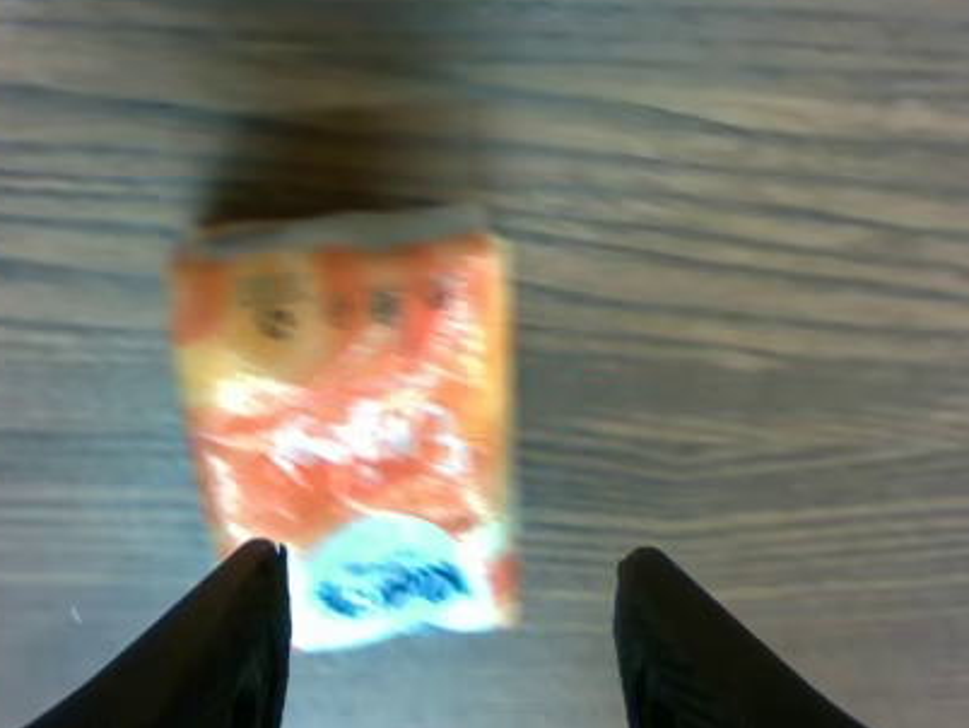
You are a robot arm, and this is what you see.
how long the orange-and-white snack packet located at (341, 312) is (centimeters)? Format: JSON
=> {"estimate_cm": 7.3}
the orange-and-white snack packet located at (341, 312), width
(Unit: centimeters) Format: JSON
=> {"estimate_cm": 5.0}
